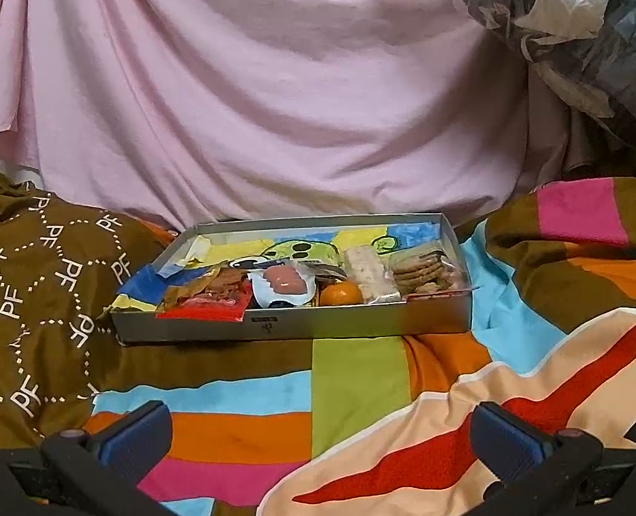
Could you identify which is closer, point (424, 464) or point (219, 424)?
point (424, 464)

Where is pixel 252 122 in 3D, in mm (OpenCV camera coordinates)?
(-90, -187, 620)

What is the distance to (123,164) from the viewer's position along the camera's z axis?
24.37 inches

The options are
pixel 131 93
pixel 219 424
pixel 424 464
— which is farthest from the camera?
pixel 131 93

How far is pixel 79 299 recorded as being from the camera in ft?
1.360

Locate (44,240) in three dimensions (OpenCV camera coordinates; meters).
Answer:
(-0.302, -0.025, 0.454)

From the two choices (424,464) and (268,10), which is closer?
(424,464)

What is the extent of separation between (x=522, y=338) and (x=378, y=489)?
184 mm

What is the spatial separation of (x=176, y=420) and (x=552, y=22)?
51.6cm

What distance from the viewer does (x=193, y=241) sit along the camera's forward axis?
24.42 inches

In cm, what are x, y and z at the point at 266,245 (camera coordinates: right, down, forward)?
(-6.8, -1.7, 61.7)

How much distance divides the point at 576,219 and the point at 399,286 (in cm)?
19.1

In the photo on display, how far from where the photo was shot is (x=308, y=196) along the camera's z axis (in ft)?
1.979

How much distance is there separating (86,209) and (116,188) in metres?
0.129

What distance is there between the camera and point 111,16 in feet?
1.960

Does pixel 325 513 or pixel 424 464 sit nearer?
pixel 325 513

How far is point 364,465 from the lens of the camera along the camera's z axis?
0.292 m

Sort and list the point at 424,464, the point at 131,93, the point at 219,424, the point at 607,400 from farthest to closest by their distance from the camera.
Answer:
the point at 131,93
the point at 219,424
the point at 424,464
the point at 607,400

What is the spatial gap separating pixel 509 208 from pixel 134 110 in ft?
1.636

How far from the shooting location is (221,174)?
60.9 centimetres

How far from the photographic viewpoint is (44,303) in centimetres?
39.7

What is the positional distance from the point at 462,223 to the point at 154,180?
42.1cm

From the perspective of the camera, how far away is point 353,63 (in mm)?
623
